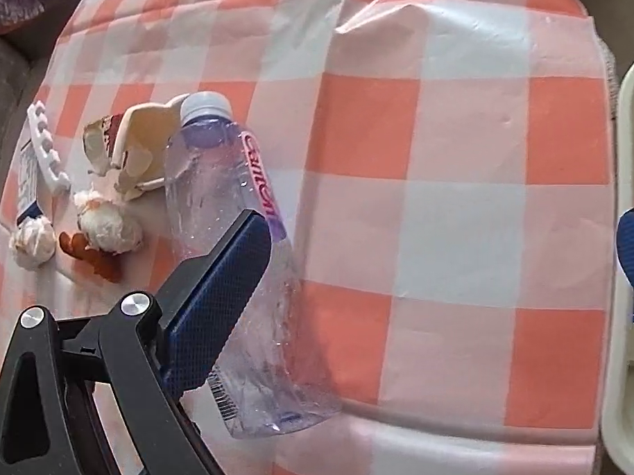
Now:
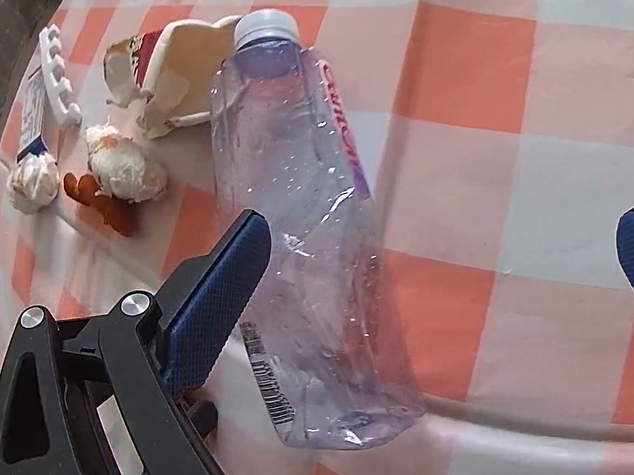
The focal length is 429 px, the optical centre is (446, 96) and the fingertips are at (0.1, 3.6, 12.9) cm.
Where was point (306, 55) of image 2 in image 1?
[232, 128]
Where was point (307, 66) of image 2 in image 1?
[233, 138]
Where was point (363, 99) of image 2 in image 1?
[283, 159]
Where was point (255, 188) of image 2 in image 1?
[198, 236]
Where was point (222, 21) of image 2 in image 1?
[172, 101]
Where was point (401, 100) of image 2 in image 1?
[311, 158]
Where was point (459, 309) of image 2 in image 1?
[366, 328]
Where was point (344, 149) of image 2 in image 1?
[261, 202]
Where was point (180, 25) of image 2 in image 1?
[138, 108]
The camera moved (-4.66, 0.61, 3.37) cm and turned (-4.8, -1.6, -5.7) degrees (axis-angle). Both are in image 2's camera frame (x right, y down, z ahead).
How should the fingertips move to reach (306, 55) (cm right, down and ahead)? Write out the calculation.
Same point in image 1: (232, 128)
Lens distortion: too large to triangulate
Estimated depth ≈ 17.4 cm
Right of the camera ≈ -5.9 cm
Down from the camera ≈ -1.7 cm
Offset = (right, down, depth) - fingertips = (-5.9, -1.7, 17.4) - (0.1, 3.6, 12.9) = (-6.0, -5.3, 4.5) cm
Between the fingers? no
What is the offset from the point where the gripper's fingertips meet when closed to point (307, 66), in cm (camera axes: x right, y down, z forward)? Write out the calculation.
Same point in image 1: (233, 138)
Lens distortion: too large to triangulate
Estimated depth ≈ 16.9 cm
Right of the camera ≈ -5.7 cm
Down from the camera ≈ -1.2 cm
Offset = (right, down, depth) - fingertips = (-5.7, -1.2, 16.9) - (0.1, 3.6, 12.9) = (-5.8, -4.8, 4.0) cm
Between the fingers? no
